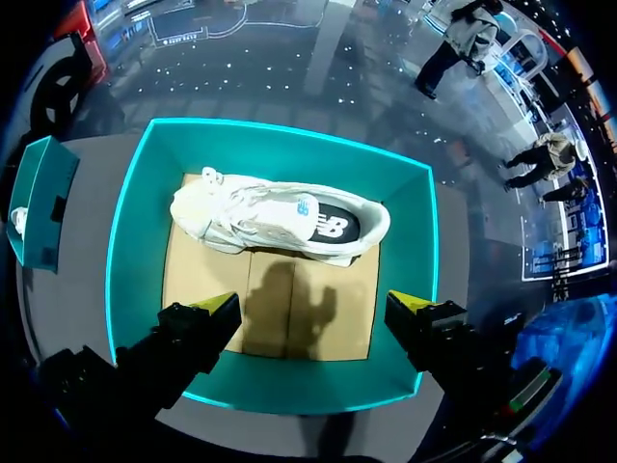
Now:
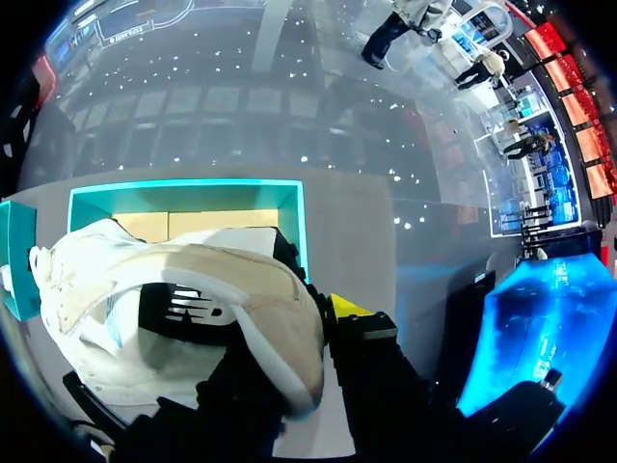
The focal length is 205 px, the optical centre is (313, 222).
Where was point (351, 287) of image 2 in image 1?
hidden
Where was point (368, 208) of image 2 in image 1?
[451, 219]
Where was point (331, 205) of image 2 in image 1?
hidden
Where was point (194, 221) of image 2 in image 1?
hidden
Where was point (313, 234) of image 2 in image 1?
hidden
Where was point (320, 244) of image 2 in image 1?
hidden
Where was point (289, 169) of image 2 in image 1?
hidden
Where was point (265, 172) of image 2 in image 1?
hidden
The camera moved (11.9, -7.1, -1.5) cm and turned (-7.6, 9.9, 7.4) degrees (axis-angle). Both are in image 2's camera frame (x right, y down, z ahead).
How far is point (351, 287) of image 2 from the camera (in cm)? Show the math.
Match in image 1: hidden, so can't triangulate
Depth by eye ≈ 42.3 cm
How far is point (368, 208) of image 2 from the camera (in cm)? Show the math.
Match in image 1: (451, 219)
Lens distortion: too large to triangulate
Depth by eye ≈ 46.2 cm
